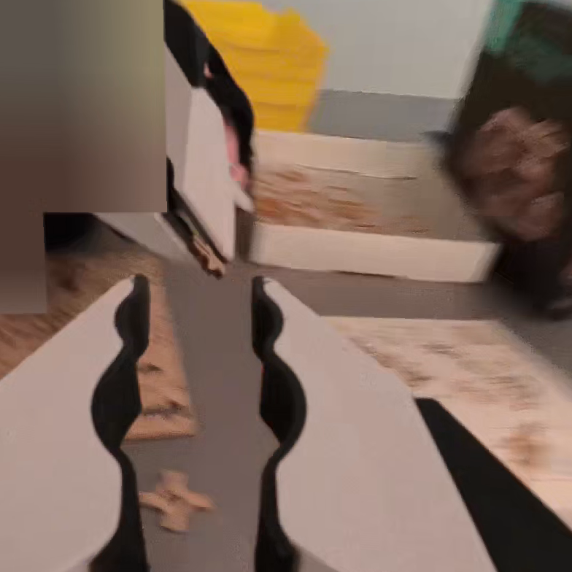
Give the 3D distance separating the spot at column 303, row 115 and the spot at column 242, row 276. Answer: Approx. 8.8 inches
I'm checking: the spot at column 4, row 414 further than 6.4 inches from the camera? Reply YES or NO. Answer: NO
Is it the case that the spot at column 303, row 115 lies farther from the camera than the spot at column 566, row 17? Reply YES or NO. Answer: YES
